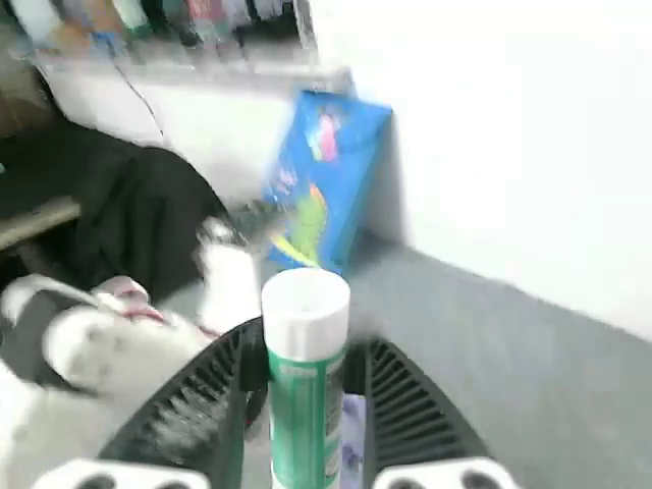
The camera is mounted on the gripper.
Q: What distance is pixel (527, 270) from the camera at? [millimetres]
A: 588
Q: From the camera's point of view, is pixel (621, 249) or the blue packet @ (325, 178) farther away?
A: blue packet @ (325, 178)
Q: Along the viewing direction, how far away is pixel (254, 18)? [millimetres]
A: 778
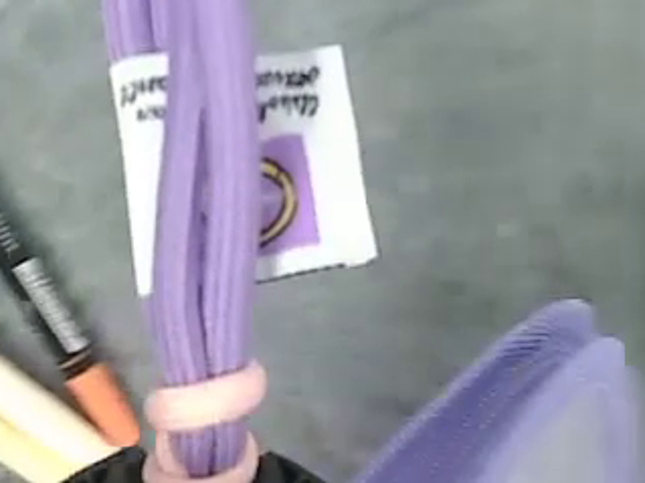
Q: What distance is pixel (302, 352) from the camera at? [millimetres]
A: 278
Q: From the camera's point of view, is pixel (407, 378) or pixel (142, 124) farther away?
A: pixel (407, 378)
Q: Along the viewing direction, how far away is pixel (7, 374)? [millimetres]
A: 243
